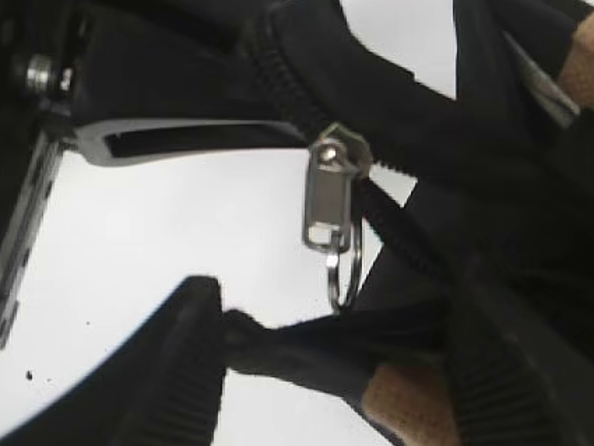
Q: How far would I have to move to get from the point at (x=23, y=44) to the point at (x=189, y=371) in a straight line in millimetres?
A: 80 mm
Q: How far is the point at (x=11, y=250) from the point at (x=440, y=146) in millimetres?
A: 91 mm
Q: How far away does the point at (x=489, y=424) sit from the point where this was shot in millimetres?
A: 98 mm
